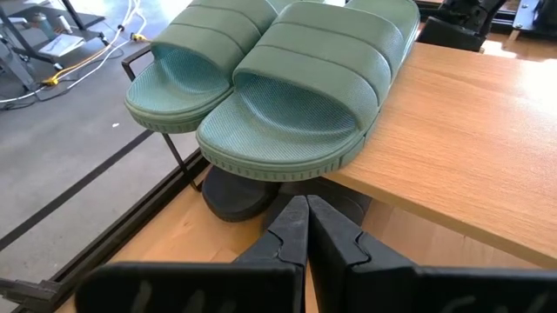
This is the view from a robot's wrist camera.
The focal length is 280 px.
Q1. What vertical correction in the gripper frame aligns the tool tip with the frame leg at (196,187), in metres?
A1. down 0.104 m

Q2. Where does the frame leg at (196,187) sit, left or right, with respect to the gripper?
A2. left

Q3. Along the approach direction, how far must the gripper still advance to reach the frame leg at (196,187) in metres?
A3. around 0.234 m

